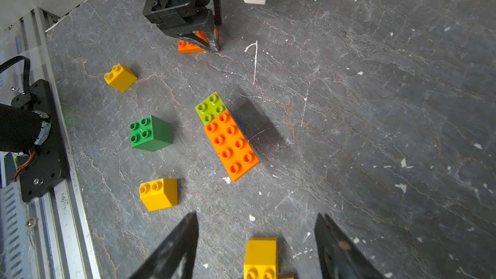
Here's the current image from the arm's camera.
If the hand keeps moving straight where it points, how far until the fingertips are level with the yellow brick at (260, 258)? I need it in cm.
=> Still 4.7 centimetres.
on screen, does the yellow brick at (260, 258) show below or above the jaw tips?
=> The yellow brick at (260, 258) appears below the jaw tips in the picture.
